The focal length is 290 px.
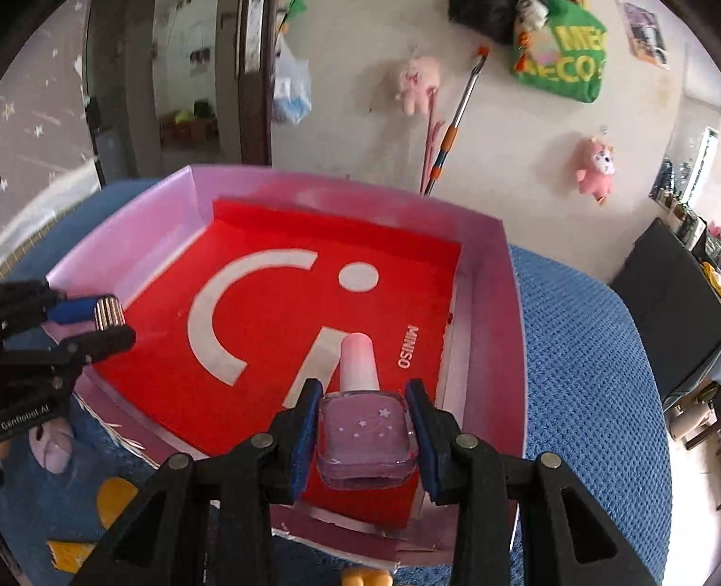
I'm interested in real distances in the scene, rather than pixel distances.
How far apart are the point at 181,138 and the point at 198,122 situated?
0.478 metres

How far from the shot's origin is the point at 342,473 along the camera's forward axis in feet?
0.256

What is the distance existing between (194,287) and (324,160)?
1.143 metres

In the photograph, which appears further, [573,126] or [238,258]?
[573,126]

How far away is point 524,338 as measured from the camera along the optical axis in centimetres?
11.5

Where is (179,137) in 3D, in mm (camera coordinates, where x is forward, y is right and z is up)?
(3234, -2698, 2398)

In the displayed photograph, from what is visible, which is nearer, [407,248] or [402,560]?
[402,560]

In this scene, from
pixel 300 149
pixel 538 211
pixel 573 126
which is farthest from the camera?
pixel 300 149

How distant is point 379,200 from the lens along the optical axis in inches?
8.93

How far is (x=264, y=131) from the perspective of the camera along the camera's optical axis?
21.13 inches

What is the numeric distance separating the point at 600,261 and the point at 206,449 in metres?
1.469

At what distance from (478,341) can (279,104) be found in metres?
0.773

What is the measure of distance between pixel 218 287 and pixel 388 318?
14.0cm

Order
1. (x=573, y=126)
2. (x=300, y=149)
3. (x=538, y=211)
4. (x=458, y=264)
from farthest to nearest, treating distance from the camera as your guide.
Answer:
1. (x=300, y=149)
2. (x=538, y=211)
3. (x=573, y=126)
4. (x=458, y=264)

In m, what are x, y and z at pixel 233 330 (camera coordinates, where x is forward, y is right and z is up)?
(0.189, -0.090, -0.026)

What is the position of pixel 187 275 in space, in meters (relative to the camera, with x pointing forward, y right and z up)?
(0.226, -0.155, 0.018)

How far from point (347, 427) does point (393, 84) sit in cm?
109.8

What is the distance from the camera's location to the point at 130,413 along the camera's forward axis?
0.427 feet

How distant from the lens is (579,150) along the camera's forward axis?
0.747 m

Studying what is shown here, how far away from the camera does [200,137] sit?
10.448 ft

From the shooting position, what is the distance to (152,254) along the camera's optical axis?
0.236 metres

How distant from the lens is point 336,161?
1179 mm
